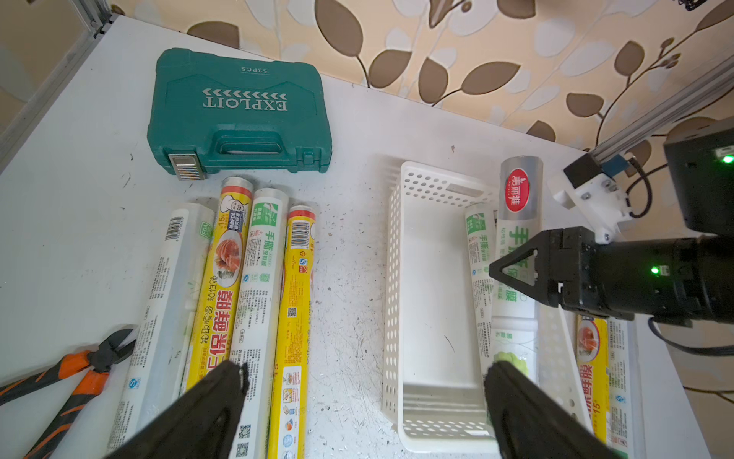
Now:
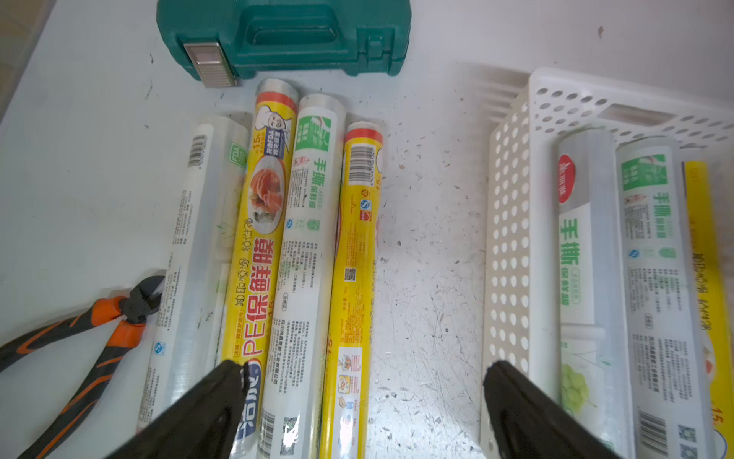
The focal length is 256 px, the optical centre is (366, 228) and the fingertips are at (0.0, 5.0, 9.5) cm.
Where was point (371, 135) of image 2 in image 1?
[307, 214]
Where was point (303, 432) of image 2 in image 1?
[254, 437]
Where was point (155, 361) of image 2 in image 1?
[129, 395]
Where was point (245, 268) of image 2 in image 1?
[210, 314]
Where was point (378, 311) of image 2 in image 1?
[314, 341]
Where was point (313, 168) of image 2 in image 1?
[264, 238]
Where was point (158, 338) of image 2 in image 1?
[132, 375]
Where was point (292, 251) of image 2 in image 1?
[248, 298]
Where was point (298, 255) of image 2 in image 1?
[253, 300]
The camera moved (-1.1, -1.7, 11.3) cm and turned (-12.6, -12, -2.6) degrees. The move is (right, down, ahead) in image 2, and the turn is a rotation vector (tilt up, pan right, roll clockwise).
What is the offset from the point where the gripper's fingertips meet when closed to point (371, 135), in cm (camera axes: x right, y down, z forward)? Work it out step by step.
Same point in image 1: (307, 214)
Lens distortion: small, but non-square pixels can throw off triangulation
Depth ≈ 24.8 cm
Right of the camera ≈ 0.6 cm
Down from the camera ≈ -8.4 cm
Offset = (right, down, depth) - fingertips = (0.6, -8.4, 24.8) - (0.0, 5.0, 9.5) = (0.6, -13.4, 15.3) cm
Is that point where the fingertips would close? no
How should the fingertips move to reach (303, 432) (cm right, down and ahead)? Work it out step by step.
Same point in image 1: (254, 437)
Lens distortion: small
Corrected for the turn = (254, 437) rotated by (12.6, 12, 2.6) degrees = (317, 344)
Parallax in y = 344 - 432 = -88 px
Pixels from centre = 344 - 228 = 116 px
Depth = (focal length × move down - pixels from centre × move ahead) / parallax = (256 × (-1.7) - 116 × 11.3) / (-88) = (-435.2 - 1310.8) / (-88) = -1746 / (-88) = 19.8 cm
Right of the camera ≈ -4.9 cm
Down from the camera ≈ 14.7 cm
Offset = (right, down, depth) - fingertips = (-4.9, 14.7, 19.8) - (0.0, 5.0, 9.5) = (-4.9, 9.7, 10.3) cm
Is that point where the fingertips would close? no
